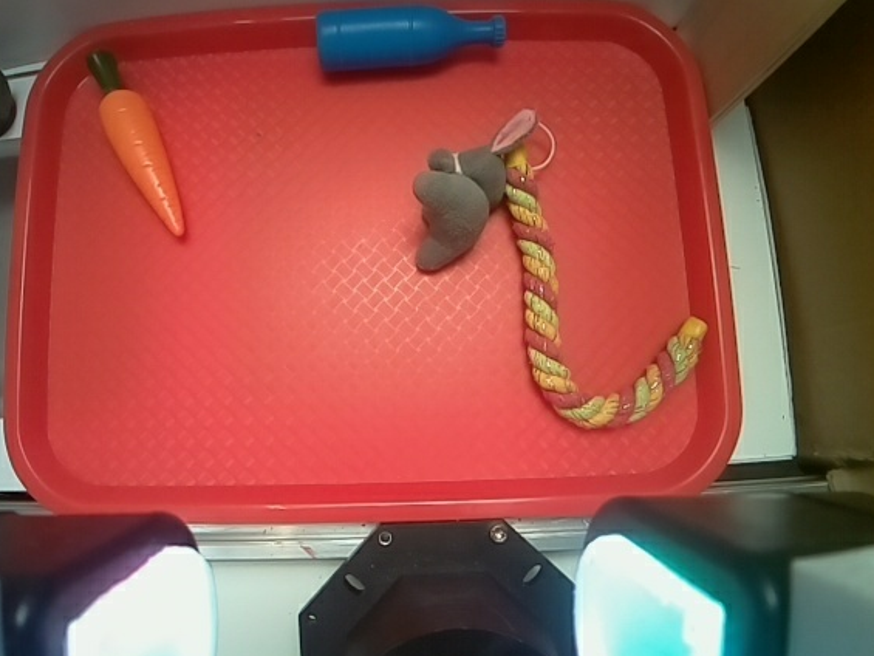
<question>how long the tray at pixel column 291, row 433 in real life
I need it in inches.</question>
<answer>about 16.0 inches</answer>
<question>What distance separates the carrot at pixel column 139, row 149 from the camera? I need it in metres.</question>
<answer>about 0.286 metres</answer>
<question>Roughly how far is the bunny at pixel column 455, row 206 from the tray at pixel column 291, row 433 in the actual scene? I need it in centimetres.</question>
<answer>about 15.0 centimetres</answer>
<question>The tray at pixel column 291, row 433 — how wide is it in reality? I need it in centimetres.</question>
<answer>about 25.8 centimetres</answer>
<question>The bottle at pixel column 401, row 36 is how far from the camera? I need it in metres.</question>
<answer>about 0.284 metres</answer>
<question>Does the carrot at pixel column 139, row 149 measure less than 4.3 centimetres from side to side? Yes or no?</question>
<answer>yes</answer>
